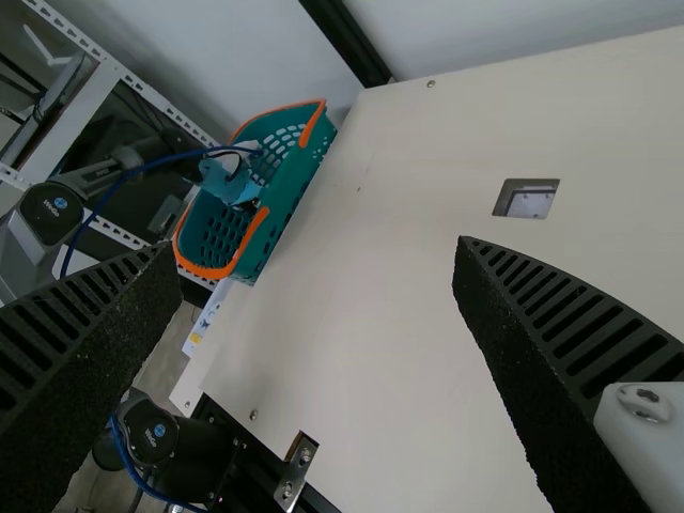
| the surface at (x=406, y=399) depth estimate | 43.4 centimetres |
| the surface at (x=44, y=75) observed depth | 117.8 centimetres |
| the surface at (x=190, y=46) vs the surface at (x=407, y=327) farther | The surface at (x=190, y=46) |
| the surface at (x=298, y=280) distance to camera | 63.9 centimetres |
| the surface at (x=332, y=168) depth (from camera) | 72.3 centimetres |
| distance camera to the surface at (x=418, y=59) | 71.9 centimetres |
